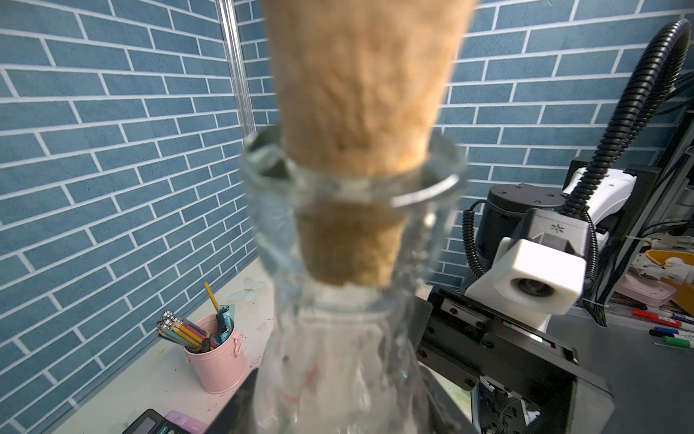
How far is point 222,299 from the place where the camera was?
729mm

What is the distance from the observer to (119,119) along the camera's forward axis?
50.0 cm

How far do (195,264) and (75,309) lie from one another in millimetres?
267

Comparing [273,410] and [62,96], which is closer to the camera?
[273,410]

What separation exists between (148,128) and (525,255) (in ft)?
2.349

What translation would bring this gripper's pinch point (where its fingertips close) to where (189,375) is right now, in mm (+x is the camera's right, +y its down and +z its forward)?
(-325, 241, 433)

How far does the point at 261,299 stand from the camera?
2.380 feet

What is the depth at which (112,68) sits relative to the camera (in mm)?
476

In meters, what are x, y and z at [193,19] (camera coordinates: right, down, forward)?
(-0.359, -0.494, 0.601)

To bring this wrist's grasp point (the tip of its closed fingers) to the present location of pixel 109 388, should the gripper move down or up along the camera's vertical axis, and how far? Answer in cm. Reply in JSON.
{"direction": "down", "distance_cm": 25.6}

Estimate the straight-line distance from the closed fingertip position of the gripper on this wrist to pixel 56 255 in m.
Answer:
0.624

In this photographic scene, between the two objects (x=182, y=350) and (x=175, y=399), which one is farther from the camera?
(x=182, y=350)

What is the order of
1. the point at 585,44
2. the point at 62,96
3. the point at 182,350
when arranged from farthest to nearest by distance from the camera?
the point at 182,350, the point at 585,44, the point at 62,96

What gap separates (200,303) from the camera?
73.5 centimetres

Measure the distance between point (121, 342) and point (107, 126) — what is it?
44.6 cm

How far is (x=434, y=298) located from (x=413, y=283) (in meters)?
0.107

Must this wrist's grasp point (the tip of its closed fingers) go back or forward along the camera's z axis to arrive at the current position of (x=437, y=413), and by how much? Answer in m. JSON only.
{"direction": "back", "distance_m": 0.027}

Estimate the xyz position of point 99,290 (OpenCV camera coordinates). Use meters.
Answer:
(-0.507, 0.114, 0.512)

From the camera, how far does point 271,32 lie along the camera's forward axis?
57mm

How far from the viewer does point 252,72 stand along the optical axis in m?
0.722

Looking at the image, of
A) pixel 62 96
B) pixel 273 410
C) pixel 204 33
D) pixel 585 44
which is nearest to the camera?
pixel 273 410

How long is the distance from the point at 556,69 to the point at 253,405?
71.5cm

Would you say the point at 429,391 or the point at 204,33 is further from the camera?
the point at 204,33

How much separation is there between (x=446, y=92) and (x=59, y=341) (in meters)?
0.939

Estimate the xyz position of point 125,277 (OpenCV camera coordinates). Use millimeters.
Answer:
(-487, 94, 555)

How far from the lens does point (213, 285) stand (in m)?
0.793

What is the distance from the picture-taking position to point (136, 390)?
1.659 ft
